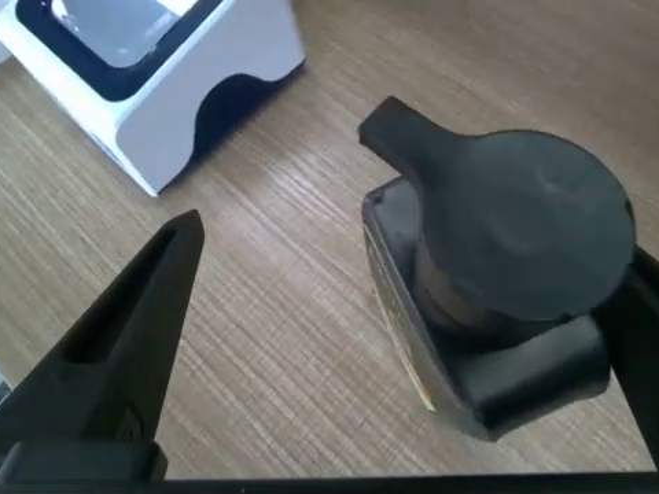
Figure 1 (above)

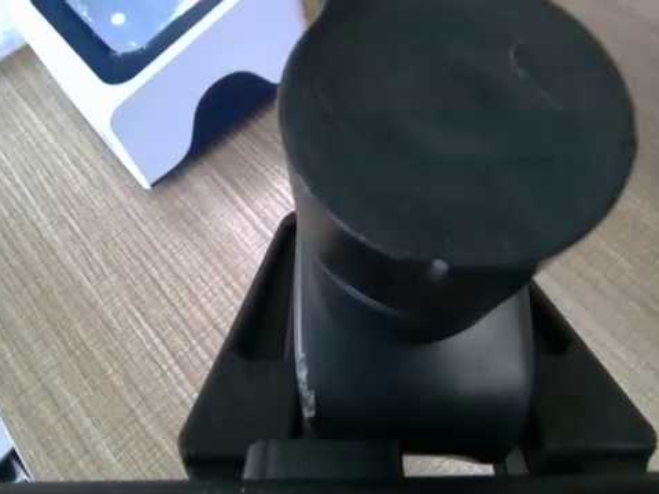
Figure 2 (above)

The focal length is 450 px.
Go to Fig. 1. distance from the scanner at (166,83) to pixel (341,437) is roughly 162 mm
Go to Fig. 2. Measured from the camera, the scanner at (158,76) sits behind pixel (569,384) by 104 mm.
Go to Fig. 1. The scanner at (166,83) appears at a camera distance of 185 mm.
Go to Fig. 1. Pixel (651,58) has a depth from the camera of 235 mm.
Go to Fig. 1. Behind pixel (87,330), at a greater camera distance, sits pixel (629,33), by 162 mm.
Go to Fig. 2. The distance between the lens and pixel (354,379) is 69 mm.
